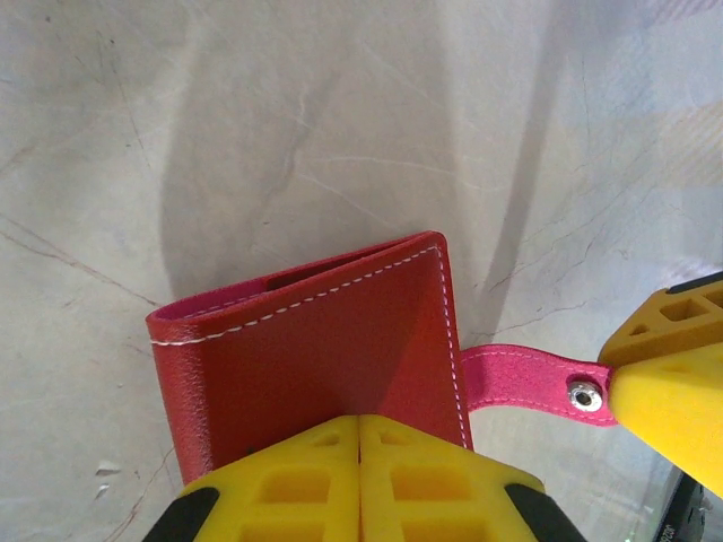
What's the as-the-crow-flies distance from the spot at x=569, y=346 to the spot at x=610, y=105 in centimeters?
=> 12 cm or so.
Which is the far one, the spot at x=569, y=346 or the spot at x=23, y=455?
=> It would be the spot at x=569, y=346.
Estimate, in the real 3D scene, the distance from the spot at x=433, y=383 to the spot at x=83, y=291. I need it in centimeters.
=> Close to 8 cm.
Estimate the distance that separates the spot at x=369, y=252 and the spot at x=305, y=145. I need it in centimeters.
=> About 3 cm apart.
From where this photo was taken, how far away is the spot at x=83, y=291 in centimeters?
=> I'd say 7 cm.
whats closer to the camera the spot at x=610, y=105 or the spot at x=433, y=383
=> The nearer one is the spot at x=433, y=383.
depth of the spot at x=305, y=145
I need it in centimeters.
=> That's 10 cm.
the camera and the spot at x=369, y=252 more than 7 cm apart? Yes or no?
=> Yes.
